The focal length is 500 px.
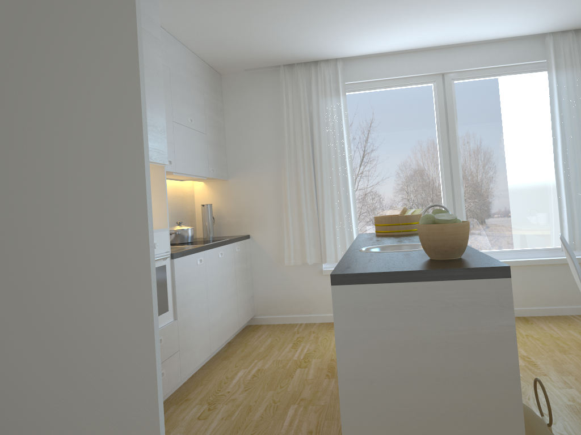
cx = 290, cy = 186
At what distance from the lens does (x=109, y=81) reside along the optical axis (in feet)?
3.17

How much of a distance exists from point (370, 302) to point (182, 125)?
2932mm

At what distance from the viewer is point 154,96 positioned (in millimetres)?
3277

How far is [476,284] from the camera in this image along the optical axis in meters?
1.68

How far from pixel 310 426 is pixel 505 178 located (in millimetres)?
3345

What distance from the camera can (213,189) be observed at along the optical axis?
5440 millimetres

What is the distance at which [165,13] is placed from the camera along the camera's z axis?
3.73 meters

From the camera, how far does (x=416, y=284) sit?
172 centimetres

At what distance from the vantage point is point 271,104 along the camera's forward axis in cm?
536

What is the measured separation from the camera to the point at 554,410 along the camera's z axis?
107 inches

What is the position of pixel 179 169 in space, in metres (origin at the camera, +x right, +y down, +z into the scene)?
(-0.91, -0.14, 4.10)

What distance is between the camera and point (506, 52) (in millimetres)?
4955

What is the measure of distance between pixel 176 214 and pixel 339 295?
11.3 ft

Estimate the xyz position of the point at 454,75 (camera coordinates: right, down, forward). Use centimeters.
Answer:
(167, -113, 509)

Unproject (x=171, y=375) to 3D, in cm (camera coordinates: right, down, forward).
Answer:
(-76, 121, 320)

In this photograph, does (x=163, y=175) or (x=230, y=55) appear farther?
(x=230, y=55)

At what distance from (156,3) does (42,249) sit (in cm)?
284

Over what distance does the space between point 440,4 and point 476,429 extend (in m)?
3.21

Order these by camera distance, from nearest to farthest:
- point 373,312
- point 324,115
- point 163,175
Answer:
point 373,312
point 163,175
point 324,115

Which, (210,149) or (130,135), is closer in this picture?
(130,135)

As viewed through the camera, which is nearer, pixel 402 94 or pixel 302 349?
pixel 302 349

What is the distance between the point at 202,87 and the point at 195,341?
240 cm

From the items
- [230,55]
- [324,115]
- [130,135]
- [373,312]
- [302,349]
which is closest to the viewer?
[130,135]
